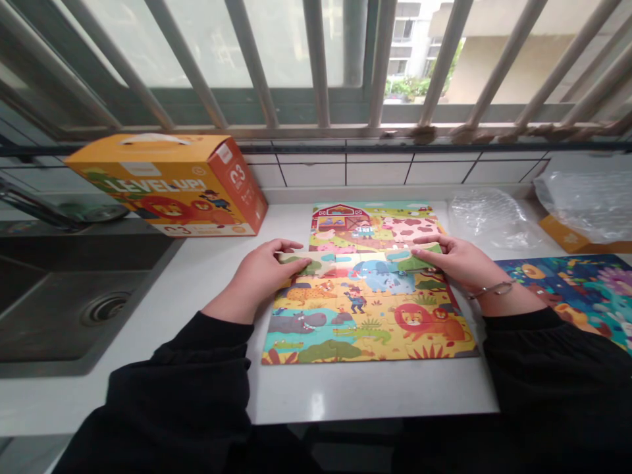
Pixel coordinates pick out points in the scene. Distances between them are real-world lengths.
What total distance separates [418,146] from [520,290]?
1.295ft

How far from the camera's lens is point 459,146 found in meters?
0.41

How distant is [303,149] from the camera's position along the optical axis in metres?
0.45

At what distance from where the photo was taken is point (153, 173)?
347 millimetres

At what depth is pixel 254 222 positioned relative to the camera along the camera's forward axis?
0.49 meters

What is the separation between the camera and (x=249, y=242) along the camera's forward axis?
0.48m

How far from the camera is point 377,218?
504 mm

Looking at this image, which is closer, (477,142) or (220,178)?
(220,178)

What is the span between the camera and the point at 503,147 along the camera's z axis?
401mm

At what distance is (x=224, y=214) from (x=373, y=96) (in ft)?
1.28

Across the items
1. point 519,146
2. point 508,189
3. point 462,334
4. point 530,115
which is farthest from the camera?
point 508,189

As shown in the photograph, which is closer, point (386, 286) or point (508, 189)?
point (386, 286)

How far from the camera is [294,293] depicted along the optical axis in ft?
1.24

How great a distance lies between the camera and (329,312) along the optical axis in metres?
0.34

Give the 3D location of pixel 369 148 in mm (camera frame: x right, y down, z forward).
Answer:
(114, -246, 432)

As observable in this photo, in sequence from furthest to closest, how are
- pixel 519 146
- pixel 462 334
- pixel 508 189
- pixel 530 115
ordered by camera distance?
pixel 508 189 > pixel 519 146 > pixel 530 115 > pixel 462 334

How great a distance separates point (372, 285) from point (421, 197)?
0.36 meters

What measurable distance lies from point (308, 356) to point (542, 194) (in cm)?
60.3

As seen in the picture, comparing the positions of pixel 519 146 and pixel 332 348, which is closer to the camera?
pixel 332 348

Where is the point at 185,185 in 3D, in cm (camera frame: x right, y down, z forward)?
(-20.1, -10.7, 36.7)

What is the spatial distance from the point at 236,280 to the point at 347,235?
255mm

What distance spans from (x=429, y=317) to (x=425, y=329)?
25 mm

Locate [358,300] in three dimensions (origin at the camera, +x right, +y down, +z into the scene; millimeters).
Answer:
(74, 145, 351)
